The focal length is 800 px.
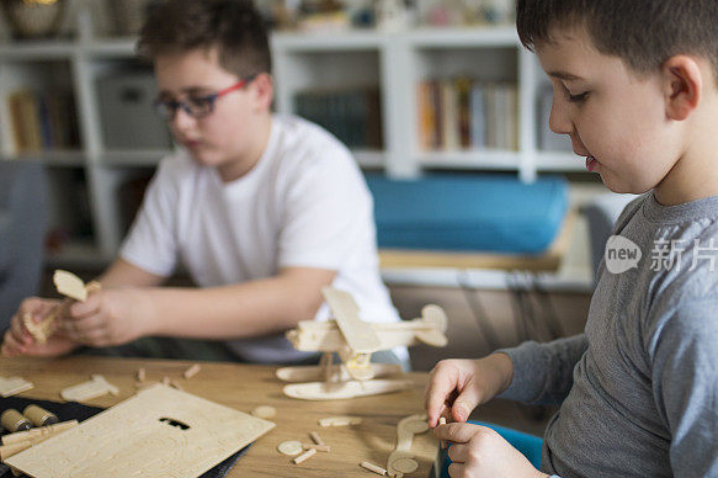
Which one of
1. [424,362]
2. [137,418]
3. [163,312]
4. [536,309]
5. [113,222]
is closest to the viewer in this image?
[137,418]

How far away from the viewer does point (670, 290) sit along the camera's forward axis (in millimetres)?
719

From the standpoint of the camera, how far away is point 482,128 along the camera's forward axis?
10.7ft

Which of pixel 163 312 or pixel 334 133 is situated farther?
pixel 334 133

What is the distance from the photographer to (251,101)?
5.13 feet

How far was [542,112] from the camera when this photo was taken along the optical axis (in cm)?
313

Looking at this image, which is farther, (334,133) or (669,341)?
(334,133)

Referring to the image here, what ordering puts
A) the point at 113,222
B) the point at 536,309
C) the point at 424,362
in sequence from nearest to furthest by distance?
the point at 424,362 → the point at 536,309 → the point at 113,222

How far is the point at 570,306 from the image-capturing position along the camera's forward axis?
3038 mm

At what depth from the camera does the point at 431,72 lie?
3459 millimetres

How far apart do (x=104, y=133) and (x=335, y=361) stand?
8.87 ft

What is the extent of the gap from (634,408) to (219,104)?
99cm

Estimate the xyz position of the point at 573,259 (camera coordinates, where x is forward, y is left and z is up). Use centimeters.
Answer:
(330, -90, -8)

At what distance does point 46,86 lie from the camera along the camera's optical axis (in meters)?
4.07

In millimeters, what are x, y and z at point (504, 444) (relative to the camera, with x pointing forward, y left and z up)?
(816, -150, -212)

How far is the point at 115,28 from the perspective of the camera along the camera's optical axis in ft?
11.9

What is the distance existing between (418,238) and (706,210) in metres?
1.60

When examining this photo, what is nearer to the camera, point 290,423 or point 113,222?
point 290,423

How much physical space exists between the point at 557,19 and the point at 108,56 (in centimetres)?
327

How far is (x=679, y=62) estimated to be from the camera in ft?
2.32

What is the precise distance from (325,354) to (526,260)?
3.84 feet

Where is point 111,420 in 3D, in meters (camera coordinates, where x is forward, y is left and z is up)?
(1.02, 0.31, -0.23)

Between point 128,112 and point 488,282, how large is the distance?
5.80 ft
